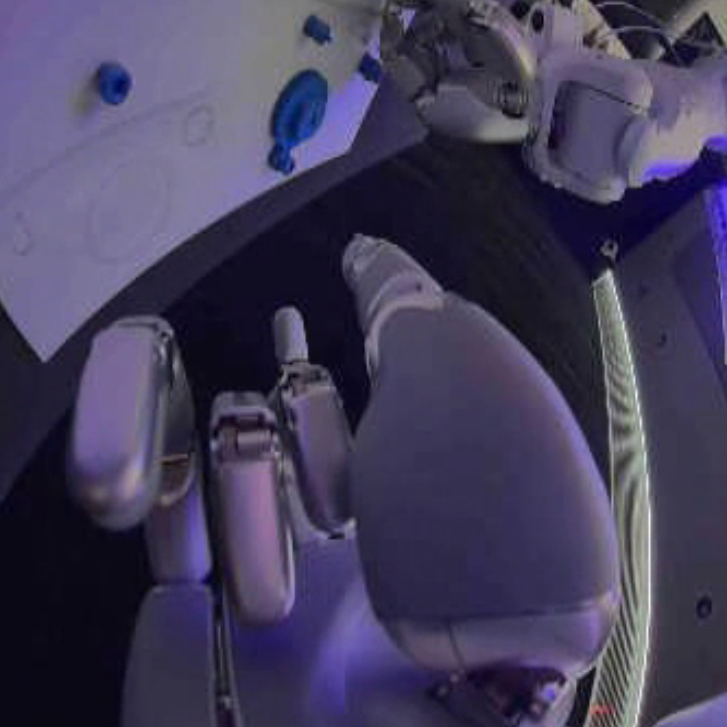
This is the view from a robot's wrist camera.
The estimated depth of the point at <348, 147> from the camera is thirty-seven centimetres.
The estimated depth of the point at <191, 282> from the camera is twenty-seven centimetres.
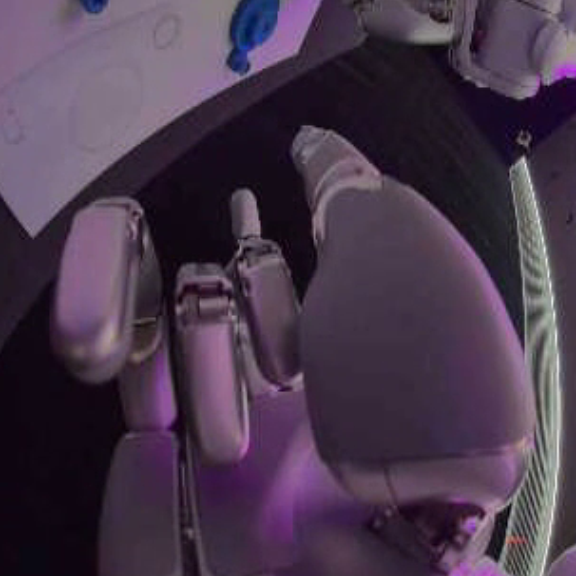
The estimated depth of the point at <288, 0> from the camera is twenty-two centimetres.
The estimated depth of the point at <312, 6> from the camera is twenty-six centimetres.
